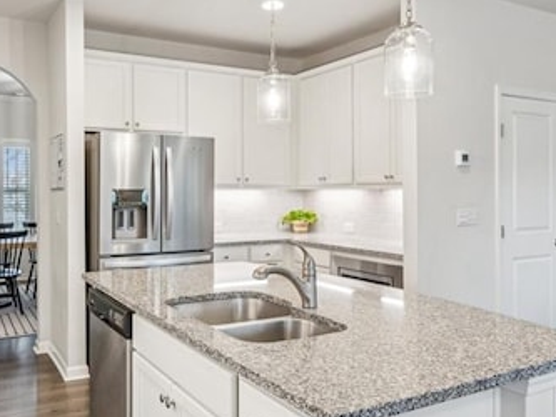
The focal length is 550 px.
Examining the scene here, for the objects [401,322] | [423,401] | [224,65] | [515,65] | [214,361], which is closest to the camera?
[423,401]

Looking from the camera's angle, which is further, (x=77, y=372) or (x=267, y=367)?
(x=77, y=372)

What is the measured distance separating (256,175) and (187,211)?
108 cm

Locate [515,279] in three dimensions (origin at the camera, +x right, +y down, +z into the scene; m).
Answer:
(1.69, 0.51, 4.23)

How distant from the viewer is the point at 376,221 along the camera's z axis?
4.97 metres

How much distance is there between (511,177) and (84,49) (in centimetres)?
337

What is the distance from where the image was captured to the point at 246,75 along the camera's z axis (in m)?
5.00

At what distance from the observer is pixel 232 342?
1.60m

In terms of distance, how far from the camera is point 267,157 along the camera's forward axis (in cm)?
517

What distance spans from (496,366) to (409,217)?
90.2 inches

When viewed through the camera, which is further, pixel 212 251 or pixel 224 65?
pixel 224 65

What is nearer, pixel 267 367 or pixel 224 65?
pixel 267 367

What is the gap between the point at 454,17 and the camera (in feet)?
12.6

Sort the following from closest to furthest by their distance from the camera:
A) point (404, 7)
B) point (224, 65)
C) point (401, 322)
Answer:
point (401, 322) → point (404, 7) → point (224, 65)

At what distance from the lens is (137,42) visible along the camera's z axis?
15.6 feet

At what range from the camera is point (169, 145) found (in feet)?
13.4

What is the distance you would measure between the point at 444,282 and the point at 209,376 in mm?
2544

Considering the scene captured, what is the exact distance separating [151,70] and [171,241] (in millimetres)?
1467

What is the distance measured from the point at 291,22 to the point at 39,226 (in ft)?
8.77

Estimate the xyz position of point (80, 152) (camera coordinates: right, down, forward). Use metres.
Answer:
(-1.40, -0.40, 3.78)

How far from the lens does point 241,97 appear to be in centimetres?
497

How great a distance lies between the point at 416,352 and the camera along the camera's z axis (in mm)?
1551

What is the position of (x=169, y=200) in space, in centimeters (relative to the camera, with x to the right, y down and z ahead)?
(-83, -6, 410)
